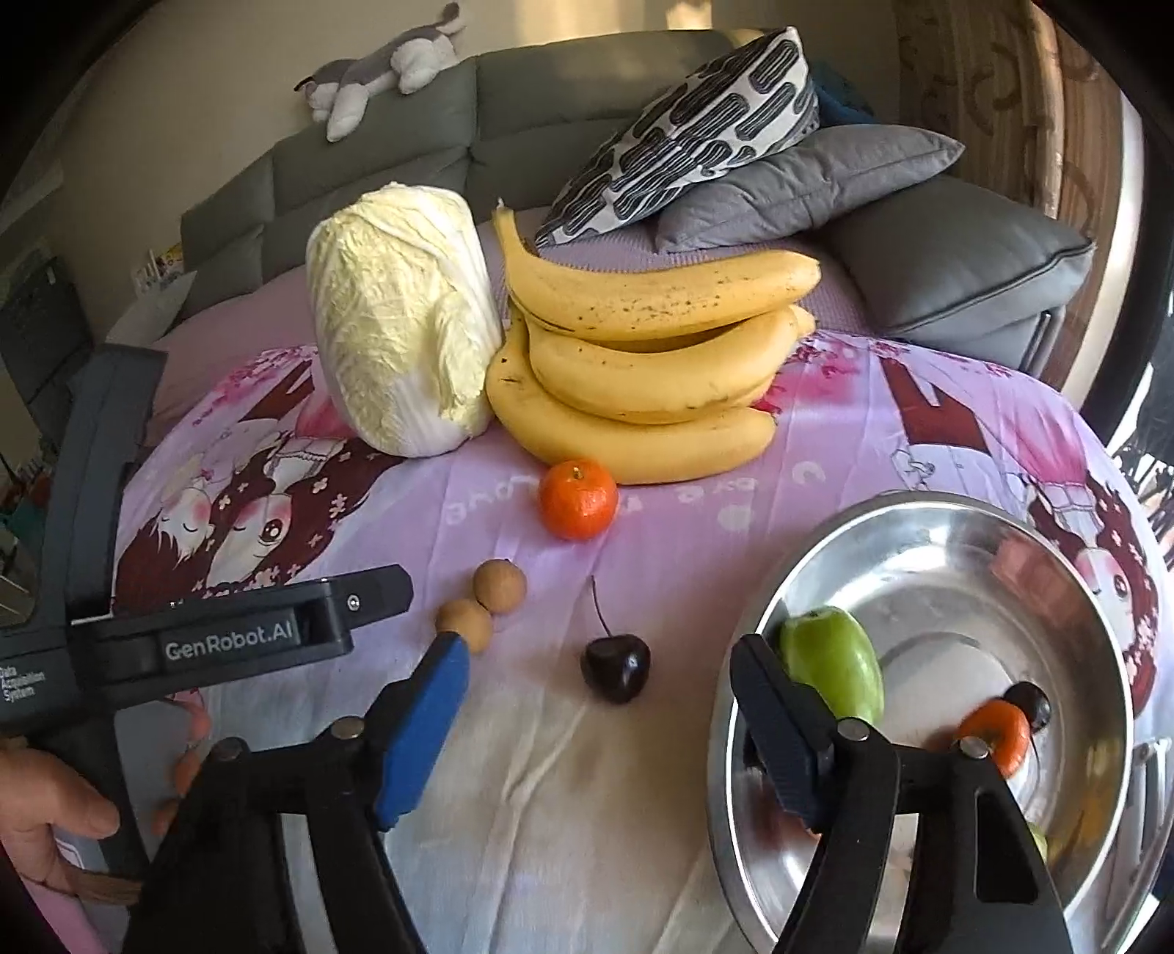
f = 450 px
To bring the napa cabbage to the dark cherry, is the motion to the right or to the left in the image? Right
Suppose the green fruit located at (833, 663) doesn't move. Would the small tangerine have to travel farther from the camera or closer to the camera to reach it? Closer
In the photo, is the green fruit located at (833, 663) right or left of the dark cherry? Right
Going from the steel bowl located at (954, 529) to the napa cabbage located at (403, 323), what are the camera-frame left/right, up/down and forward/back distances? 27.3 cm to the left, 9.8 cm up, 1.3 cm forward
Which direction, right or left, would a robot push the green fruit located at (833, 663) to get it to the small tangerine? Left
